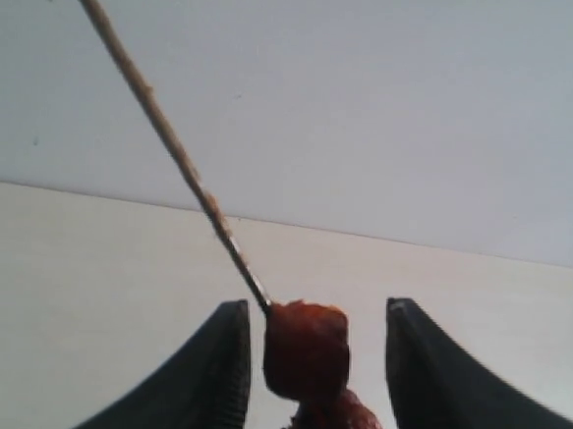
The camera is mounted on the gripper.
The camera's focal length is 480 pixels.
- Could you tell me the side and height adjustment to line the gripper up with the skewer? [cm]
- The move is 9.5 centimetres to the left and 4.0 centimetres up.
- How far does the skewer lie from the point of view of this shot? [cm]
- Around 26.3 centimetres.
